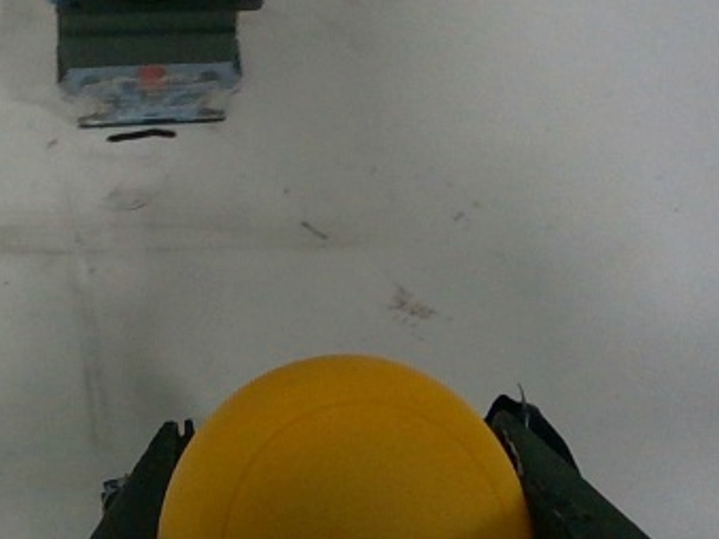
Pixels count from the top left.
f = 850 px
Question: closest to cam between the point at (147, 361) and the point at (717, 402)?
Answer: the point at (147, 361)

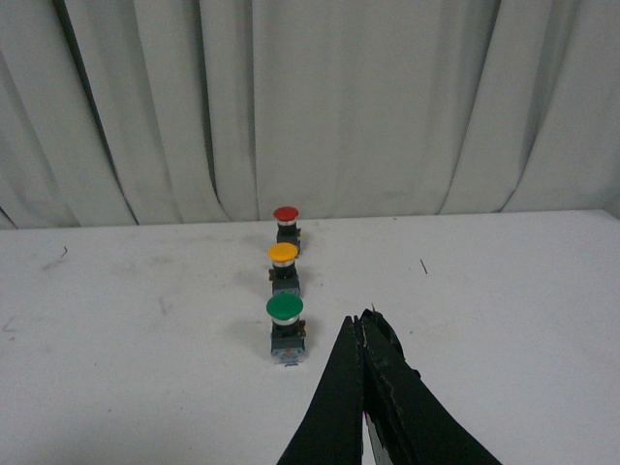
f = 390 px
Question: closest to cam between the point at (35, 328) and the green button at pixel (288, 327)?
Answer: the green button at pixel (288, 327)

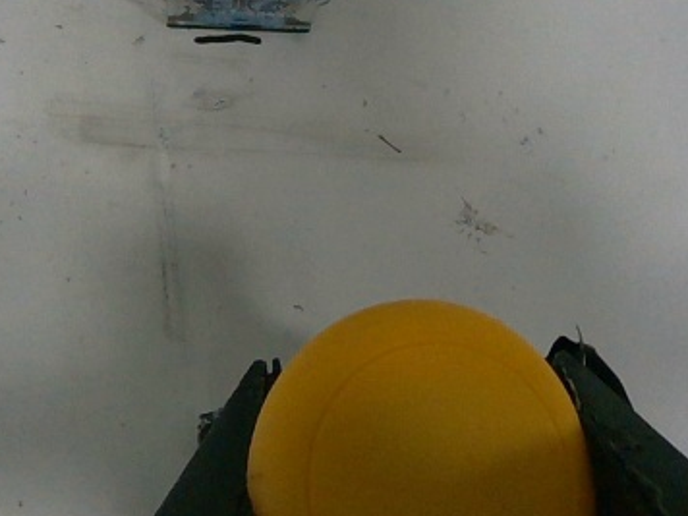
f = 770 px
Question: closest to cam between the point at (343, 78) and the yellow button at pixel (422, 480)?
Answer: the yellow button at pixel (422, 480)

